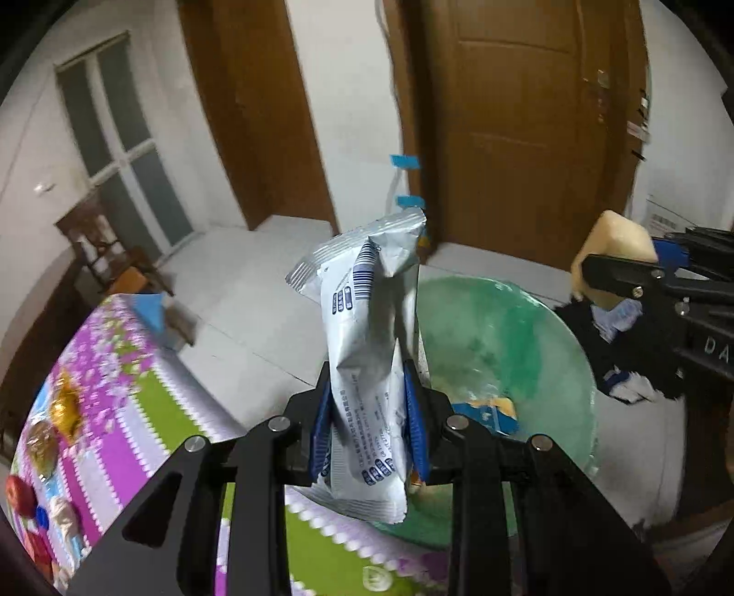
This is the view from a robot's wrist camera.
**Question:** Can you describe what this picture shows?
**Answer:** A black gripper holds a shiny, pale wrapper over a green bin, next to a table with a colorful cloth in a tiled room with brown doors.

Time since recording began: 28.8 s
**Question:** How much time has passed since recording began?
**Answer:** 28.8 seconds

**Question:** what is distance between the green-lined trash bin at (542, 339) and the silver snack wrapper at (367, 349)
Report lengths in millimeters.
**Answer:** approximately 219 millimeters

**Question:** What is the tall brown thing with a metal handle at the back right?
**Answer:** A door

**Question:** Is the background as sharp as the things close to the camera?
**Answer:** No, the background looks softer and blurrier than the gripper up close.

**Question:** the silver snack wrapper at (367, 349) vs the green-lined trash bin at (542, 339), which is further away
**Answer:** the green-lined trash bin

